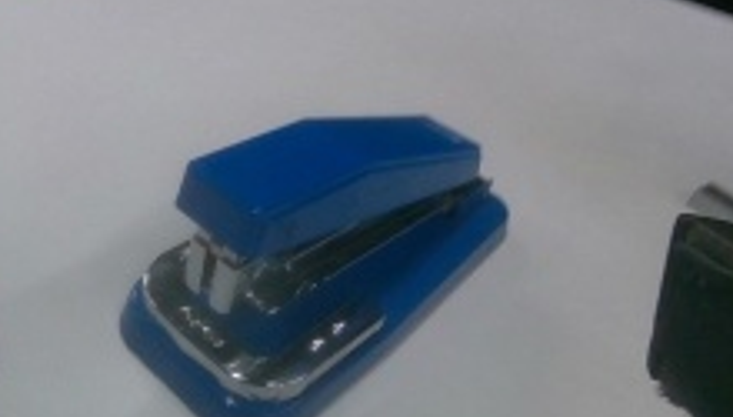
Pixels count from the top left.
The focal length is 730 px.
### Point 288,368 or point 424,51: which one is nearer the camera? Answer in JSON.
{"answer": "point 288,368"}

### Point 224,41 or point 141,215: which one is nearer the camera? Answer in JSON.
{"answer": "point 141,215"}

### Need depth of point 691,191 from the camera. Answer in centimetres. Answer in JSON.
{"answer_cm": 31.9}

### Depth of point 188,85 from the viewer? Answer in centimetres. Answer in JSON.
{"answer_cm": 28.9}

